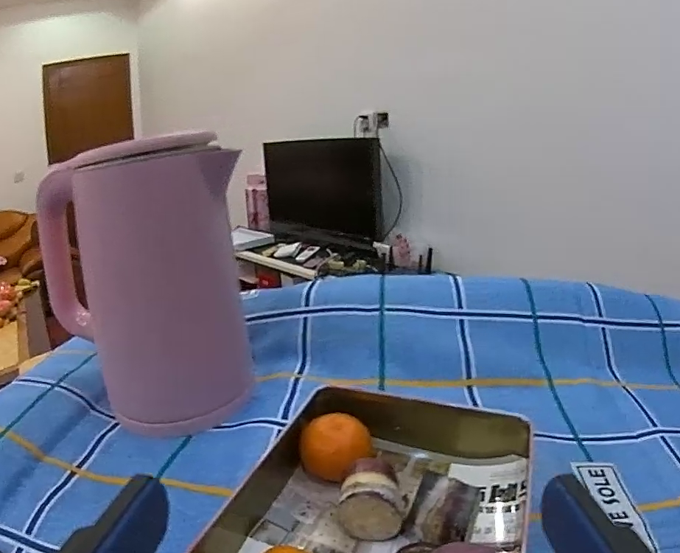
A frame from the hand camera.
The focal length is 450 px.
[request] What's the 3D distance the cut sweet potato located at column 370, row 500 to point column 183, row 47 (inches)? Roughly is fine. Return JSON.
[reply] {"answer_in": 142}
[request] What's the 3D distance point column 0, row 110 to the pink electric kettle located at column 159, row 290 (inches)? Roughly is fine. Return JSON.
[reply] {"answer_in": 166}
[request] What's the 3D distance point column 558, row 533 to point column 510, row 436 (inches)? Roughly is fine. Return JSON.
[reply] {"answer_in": 8}
